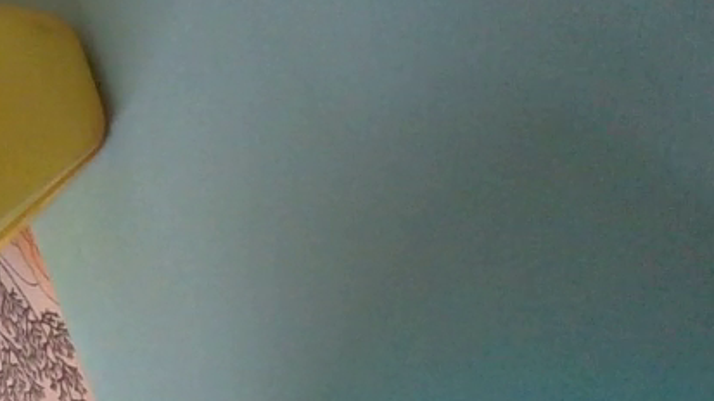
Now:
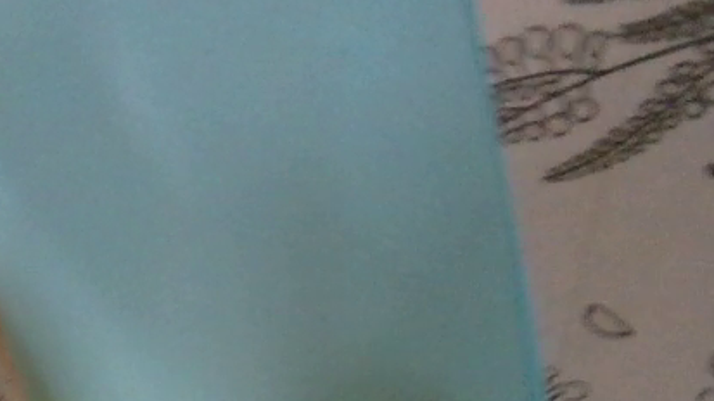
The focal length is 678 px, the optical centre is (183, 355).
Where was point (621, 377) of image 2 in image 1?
out of view
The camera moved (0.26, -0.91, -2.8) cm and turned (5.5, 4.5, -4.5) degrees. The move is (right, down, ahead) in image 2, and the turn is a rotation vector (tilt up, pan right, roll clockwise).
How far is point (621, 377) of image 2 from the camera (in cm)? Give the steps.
Match in image 1: out of view, so can't triangulate
Depth: about 6.3 cm
